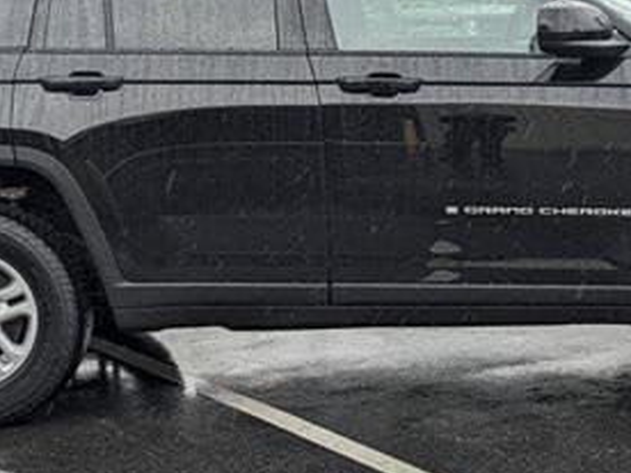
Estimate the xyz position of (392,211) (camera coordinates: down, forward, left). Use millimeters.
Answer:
(-93, 5042, -283)

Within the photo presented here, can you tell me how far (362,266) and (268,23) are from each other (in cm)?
97

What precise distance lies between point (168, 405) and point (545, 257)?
1639mm

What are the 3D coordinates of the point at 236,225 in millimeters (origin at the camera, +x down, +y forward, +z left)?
(-44, 5126, 291)

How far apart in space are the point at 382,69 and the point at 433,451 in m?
1.39

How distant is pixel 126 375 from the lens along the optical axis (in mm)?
6021

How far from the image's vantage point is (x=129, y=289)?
5.23 metres

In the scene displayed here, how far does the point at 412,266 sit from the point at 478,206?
335 millimetres

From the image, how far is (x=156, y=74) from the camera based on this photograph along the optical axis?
510cm

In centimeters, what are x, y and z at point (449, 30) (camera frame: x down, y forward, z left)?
(-77, 505, -50)

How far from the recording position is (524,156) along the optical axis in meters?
4.95

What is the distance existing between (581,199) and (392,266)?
74 centimetres

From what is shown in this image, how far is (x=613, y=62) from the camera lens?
16.2 ft

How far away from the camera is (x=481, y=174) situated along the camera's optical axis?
498 centimetres

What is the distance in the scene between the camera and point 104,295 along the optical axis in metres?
5.48

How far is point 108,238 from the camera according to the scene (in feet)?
17.1

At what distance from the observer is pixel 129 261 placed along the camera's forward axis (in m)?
5.21

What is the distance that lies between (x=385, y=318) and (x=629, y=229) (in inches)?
38.4
